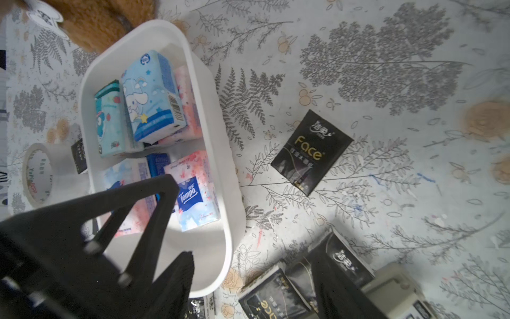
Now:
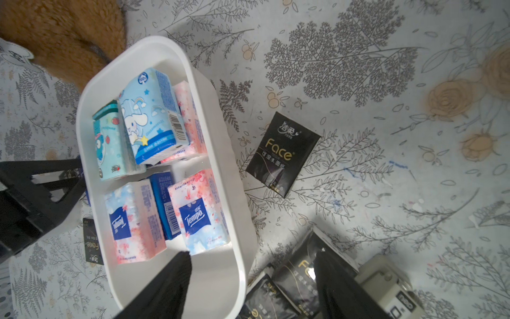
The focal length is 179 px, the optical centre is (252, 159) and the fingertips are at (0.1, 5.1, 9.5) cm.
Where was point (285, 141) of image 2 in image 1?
[316, 140]
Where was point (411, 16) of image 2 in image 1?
[460, 30]
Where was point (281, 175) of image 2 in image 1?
[308, 173]
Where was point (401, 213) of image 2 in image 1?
[422, 225]
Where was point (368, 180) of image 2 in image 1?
[393, 189]
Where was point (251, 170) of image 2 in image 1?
[276, 165]
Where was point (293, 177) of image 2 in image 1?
[319, 177]
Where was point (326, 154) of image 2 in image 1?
[353, 158]
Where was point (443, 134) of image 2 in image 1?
[477, 153]
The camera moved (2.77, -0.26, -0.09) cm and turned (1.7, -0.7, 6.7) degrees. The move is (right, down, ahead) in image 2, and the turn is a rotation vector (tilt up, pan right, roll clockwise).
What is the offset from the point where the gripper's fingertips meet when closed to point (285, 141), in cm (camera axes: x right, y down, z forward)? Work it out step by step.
Same point in image 1: (316, 140)
Lens distortion: small
Corrected for the turn = (316, 140) rotated by (-1.7, 0.7, -6.7) degrees = (316, 138)
Parallax in x = 316 - 285 = 31 px
Pixels from centre = 316 - 252 = 64 px
Depth = (focal length · move right - pixels from centre · move ahead) / parallax = (179 · 2.77 - 64 · (-0.09)) / 31 = (495.83 - (-5.76)) / 31 = 501.59 / 31 = 16.2 cm
Right of the camera = (x - centre x) · depth / focal length = (285 - 252) · 16.2 / 179 = 3.0 cm
Down from the camera = (y - centre y) · depth / focal length = (141 - 159) · 16.2 / 179 = -1.6 cm
From the fingertips = (right, down, depth) - fingertips = (3.0, -1.6, 16.2) - (0.1, 5.1, 9.5) = (2.9, -6.7, 6.7) cm
If I closed now, would that point be between the fingertips? no
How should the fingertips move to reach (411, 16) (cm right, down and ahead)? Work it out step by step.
Same point in image 1: (460, 30)
Lens distortion: small
Corrected for the turn = (460, 30) rotated by (-1.7, 0.7, -6.7) degrees = (444, 13)
Parallax in x = 444 - 411 = 33 px
Pixels from centre = 444 - 252 = 192 px
Depth = (focal length · move right - pixels from centre · move ahead) / parallax = (179 · 2.77 - 192 · (-0.09)) / 33 = (495.83 - (-17.28)) / 33 = 513.11 / 33 = 15.5 cm
Right of the camera ≈ 13.8 cm
Down from the camera ≈ -11.6 cm
From the fingertips = (right, down, depth) - fingertips = (13.8, -11.6, 15.5) - (0.1, 5.1, 9.5) = (13.7, -16.7, 6.0) cm
If I closed now, would that point be between the fingertips? no
